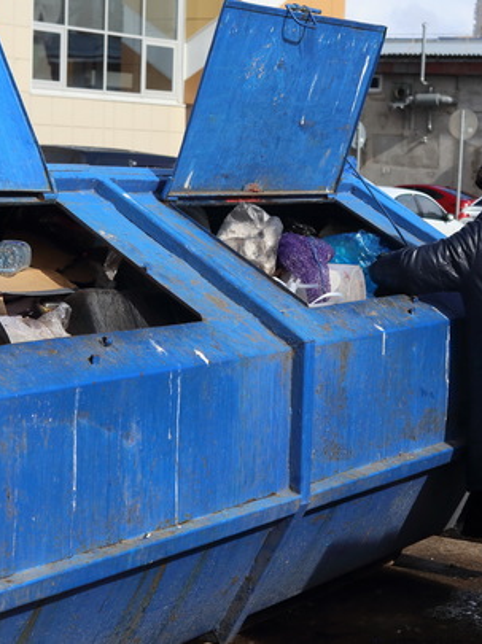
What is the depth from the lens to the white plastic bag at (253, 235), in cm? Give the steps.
Edges: (219, 228), (276, 268)
Real size parallel to the image plane ≈ 22.8 cm
Size in the image = sqrt((276 - 219)^2 + (268 - 228)^2) = 70 px
Focal length ≈ 1330 px
Depth = focal length * real size / size in the image = 1330 * 22.8 / 70 = 433.2 cm
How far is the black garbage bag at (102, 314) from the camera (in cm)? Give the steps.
Edges: (67, 328), (147, 323)
Real size parallel to the image plane ≈ 22.4 cm
Size in the image = sqrt((147 - 67)^2 + (328 - 323)^2) = 80 px
Depth = focal length * real size / size in the image = 1330 * 22.4 / 80 = 372.4 cm
